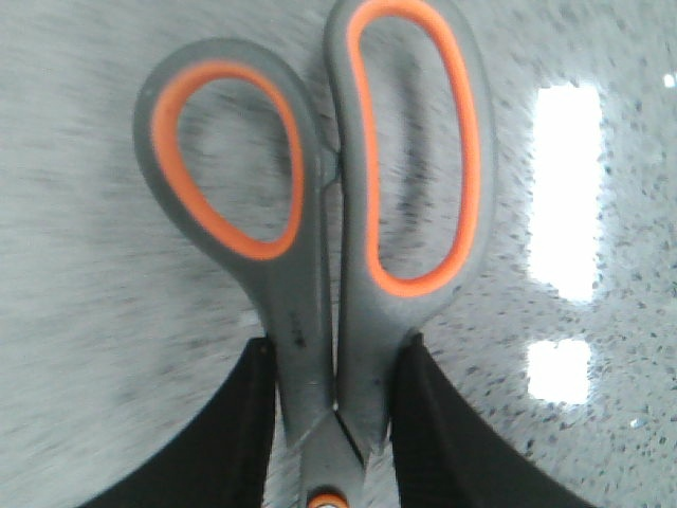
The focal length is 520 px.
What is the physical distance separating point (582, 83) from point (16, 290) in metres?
0.20

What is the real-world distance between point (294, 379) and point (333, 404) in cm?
1.1

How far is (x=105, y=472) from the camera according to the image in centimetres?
19.7

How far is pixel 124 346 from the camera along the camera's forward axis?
0.617 feet

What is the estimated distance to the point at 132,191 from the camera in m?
0.18

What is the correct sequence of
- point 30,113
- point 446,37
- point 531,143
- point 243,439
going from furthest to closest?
point 30,113 → point 531,143 → point 446,37 → point 243,439

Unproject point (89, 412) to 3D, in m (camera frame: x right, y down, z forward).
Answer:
(-0.092, 0.066, 0.194)

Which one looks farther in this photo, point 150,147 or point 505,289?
point 505,289

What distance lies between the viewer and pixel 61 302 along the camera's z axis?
0.19 m

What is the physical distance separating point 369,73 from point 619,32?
72mm

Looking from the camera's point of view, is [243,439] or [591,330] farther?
[591,330]

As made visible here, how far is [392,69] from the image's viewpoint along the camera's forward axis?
0.16 meters

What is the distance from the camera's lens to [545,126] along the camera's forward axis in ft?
0.51

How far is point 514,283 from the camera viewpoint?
0.541ft

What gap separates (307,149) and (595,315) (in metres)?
0.11

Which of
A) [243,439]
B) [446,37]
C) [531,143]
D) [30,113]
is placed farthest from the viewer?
[30,113]

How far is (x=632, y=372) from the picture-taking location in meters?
0.16

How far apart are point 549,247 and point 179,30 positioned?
13.5cm

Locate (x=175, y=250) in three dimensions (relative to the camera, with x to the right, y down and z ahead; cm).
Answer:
(-5.7, 0.6, 18.0)

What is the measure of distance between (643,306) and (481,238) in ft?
0.26

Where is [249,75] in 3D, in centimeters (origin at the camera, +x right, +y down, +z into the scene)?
(-1.9, -3.4, 11.3)

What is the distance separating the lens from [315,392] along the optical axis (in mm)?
116

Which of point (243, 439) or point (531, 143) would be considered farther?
point (531, 143)
